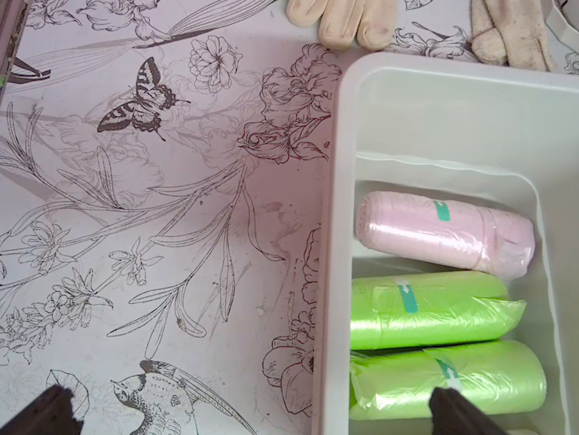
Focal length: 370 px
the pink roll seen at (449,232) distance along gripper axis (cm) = 19.0
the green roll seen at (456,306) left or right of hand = right
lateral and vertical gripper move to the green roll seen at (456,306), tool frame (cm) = right 15.4, down 10.6
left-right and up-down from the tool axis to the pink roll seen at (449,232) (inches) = right 6.1, down 2.6
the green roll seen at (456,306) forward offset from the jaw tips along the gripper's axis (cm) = 15.4
